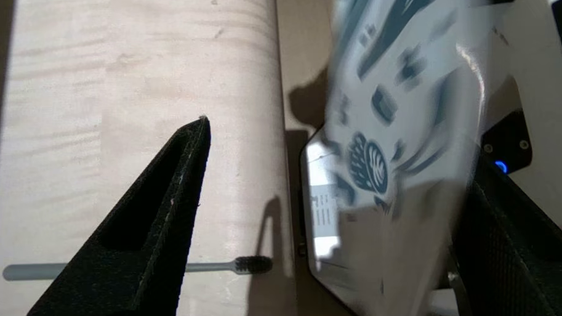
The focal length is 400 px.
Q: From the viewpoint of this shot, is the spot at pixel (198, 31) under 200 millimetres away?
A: no
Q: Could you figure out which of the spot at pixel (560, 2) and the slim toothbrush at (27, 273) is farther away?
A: the slim toothbrush at (27, 273)
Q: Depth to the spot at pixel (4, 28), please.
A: 319 millimetres
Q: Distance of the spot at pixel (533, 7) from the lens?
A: 219 millimetres
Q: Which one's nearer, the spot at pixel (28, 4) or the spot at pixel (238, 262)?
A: the spot at pixel (238, 262)
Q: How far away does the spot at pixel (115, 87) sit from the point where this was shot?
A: 302 millimetres
